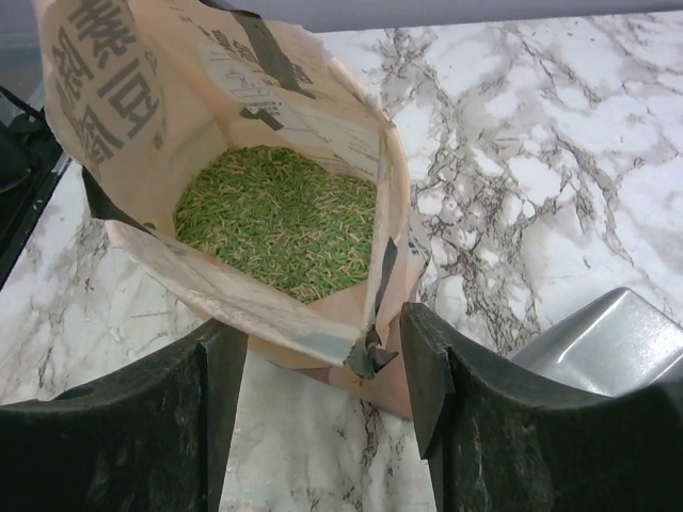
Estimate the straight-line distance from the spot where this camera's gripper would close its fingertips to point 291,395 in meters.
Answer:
0.150

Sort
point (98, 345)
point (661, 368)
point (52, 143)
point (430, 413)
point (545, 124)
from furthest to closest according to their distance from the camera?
point (52, 143) → point (545, 124) → point (98, 345) → point (661, 368) → point (430, 413)

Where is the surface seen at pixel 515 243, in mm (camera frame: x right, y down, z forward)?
(136, -11, 330)

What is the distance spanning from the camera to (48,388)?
293 mm

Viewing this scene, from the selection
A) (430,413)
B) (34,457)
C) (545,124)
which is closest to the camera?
(34,457)

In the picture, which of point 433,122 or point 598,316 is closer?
point 598,316

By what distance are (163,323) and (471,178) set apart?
28.1 cm

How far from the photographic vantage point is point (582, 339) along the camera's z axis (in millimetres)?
271

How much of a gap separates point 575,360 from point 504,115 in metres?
0.252

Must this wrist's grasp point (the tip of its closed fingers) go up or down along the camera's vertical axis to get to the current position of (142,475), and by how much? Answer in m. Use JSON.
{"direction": "down", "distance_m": 0.018}

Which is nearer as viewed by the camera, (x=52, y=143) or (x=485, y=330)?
(x=485, y=330)

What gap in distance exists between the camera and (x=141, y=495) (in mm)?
71

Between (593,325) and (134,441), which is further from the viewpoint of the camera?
(593,325)

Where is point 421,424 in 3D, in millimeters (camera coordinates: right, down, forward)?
(22, 47, 118)

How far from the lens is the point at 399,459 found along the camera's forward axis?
0.251 m

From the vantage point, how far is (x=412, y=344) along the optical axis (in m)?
0.129

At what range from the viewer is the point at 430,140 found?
15.85 inches

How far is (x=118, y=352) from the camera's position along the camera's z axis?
304 mm

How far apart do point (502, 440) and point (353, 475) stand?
215 millimetres

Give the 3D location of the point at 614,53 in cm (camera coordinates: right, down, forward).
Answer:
(29.9, -22.5, 45.8)

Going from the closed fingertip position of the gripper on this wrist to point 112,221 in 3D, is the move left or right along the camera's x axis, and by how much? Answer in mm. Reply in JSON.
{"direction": "left", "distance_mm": 60}

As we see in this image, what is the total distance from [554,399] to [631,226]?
1.099 feet

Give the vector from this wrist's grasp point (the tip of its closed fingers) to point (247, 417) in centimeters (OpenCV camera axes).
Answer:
(-5.6, 8.5, 12.2)

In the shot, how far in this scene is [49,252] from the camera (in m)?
0.362

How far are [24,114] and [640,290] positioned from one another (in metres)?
0.621

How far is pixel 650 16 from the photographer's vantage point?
49.4 cm

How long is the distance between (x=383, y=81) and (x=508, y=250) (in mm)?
245
